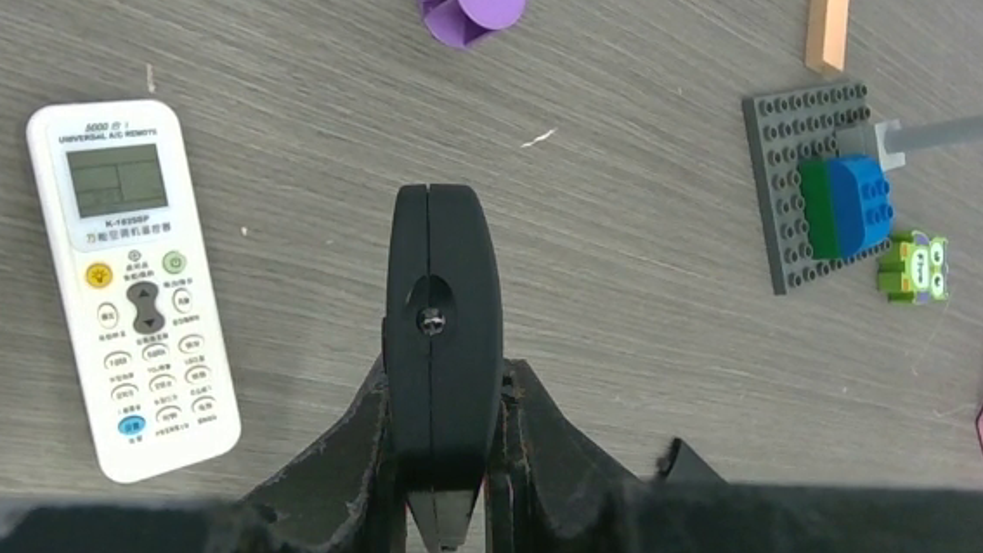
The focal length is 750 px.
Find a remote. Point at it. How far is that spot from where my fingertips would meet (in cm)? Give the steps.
Where the fingertips would meet: pixel (457, 370), depth ≈ 14.9 cm
Remote: pixel (108, 155), depth ≈ 25.6 cm
Forward = object depth − fingertip depth = 25.6 − 14.9 = 10.7 cm
Right of the fingertips ≈ -12.2 cm
Down from the fingertips ≈ -6.1 cm
Distance = √(forward² + right² + down²) = √(10.7² + (-12.2)² + (-6.1)²) = 17.3 cm
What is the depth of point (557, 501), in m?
0.076
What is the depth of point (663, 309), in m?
0.431
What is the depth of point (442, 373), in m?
0.092
